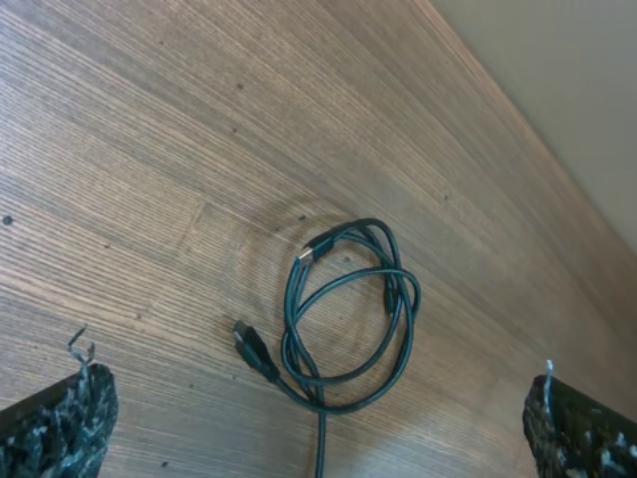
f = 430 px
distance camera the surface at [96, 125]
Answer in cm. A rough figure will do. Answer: 26
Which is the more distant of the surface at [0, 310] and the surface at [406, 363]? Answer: surface at [406, 363]
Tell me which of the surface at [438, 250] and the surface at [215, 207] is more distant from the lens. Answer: surface at [438, 250]
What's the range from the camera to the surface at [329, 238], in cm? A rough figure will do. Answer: 35
